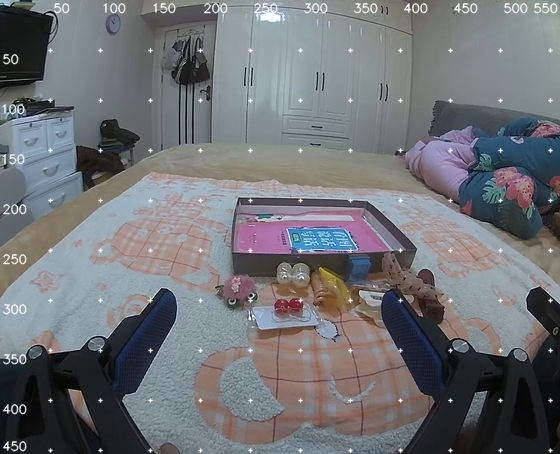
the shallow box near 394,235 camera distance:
0.5m
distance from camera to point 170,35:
2.5m
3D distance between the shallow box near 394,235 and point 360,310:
0.2m
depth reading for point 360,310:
0.3m
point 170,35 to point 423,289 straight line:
3.9m
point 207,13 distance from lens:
2.2m
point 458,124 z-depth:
1.5m
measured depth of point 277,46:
2.3m
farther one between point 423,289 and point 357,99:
point 357,99
